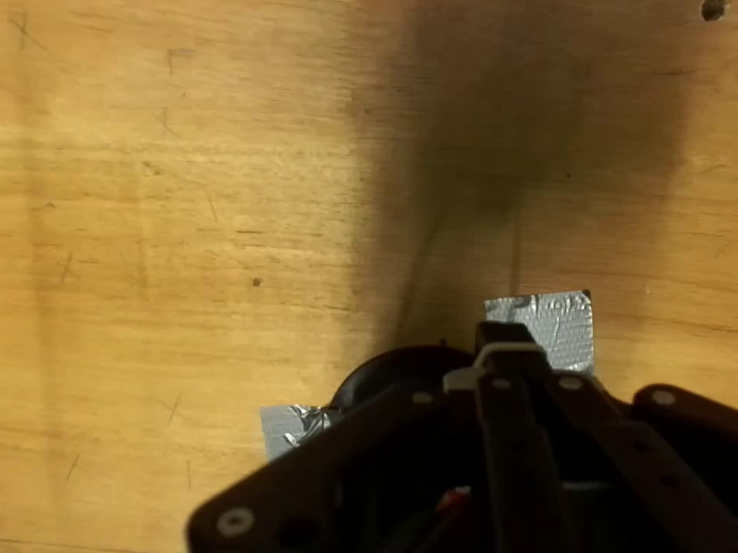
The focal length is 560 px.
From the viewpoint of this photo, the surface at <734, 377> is 25.5 cm away.
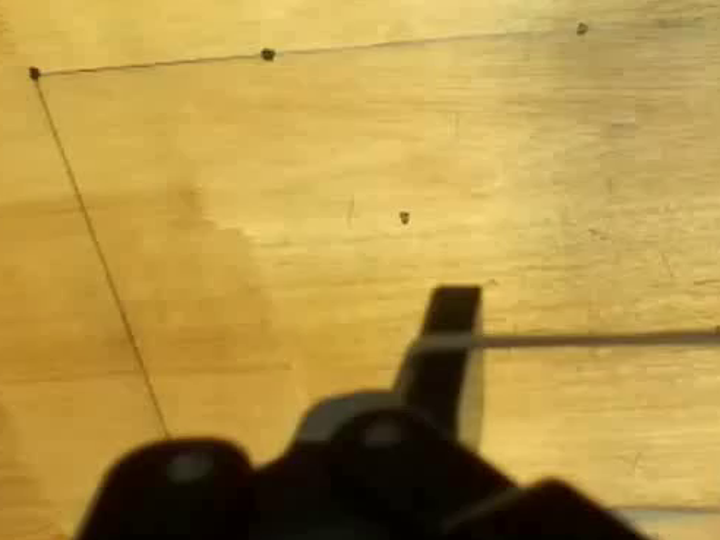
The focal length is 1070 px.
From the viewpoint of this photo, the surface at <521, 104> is 42.4 cm away.
